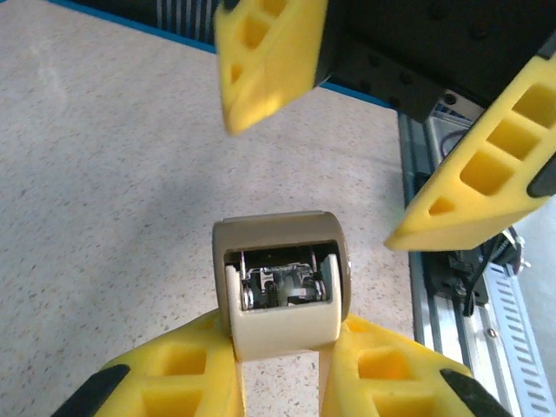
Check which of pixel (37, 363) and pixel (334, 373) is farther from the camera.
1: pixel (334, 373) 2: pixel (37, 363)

2

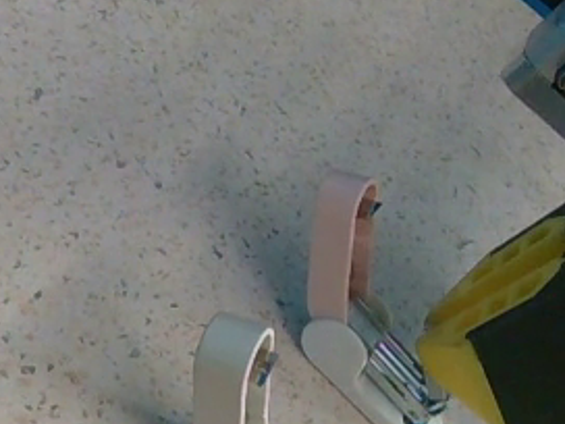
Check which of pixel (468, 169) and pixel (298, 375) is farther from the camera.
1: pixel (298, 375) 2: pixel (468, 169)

2

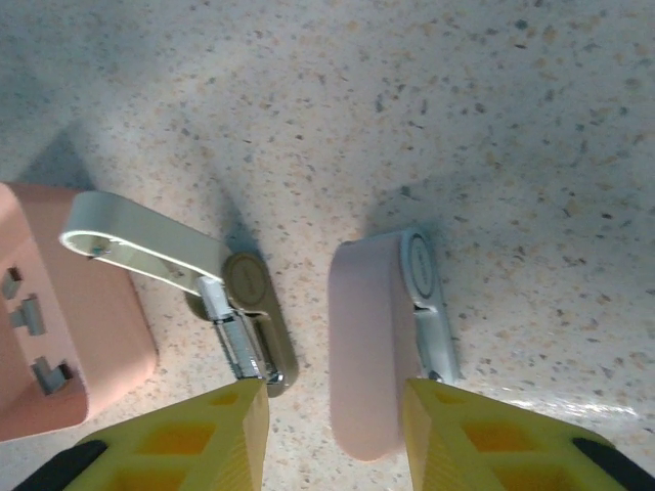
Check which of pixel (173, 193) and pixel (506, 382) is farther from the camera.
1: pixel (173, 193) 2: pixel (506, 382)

1

